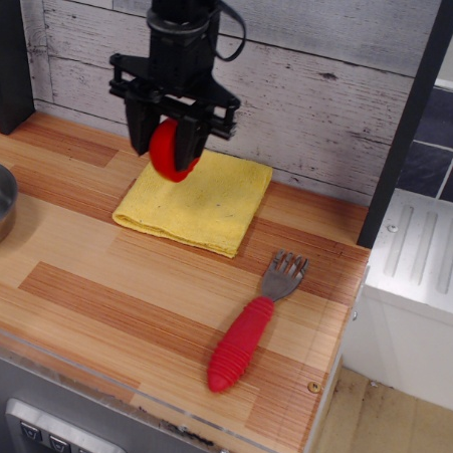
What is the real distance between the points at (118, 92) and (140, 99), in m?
0.025
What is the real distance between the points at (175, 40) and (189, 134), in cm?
6.6
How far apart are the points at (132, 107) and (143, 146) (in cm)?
3.8
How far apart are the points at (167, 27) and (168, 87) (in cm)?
4.5
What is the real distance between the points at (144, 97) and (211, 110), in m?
0.050
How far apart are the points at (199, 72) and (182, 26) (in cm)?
4.7
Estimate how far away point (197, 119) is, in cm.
41.6
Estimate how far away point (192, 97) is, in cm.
40.9
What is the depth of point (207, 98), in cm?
40.7
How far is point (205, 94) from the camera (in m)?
0.410
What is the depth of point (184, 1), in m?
0.367
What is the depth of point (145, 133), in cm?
46.1
